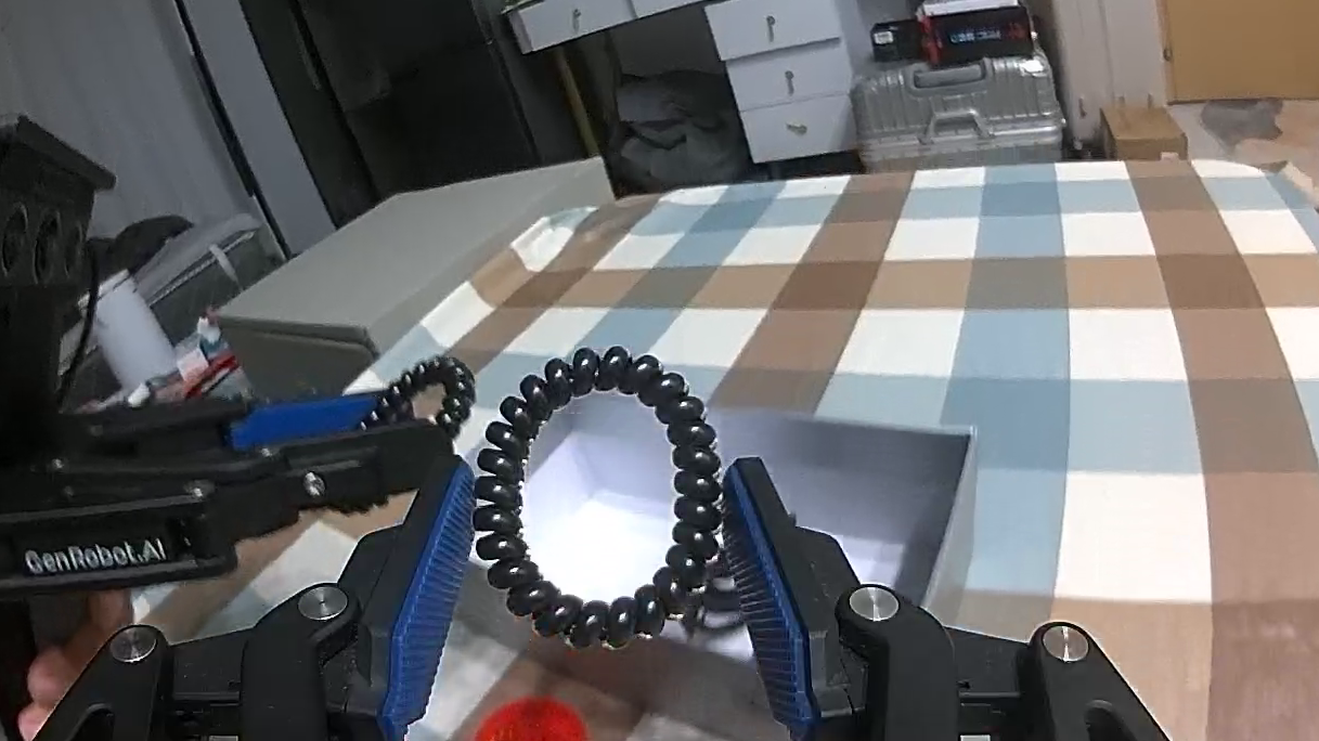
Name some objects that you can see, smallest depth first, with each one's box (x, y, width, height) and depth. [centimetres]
1. gray storage box: [217, 159, 396, 240], 57.5 cm
2. brown cardboard box: [1102, 105, 86, 56], 101.3 cm
3. white bottle: [94, 272, 83, 116], 102.6 cm
4. silver suitcase: [853, 51, 212, 120], 117.1 cm

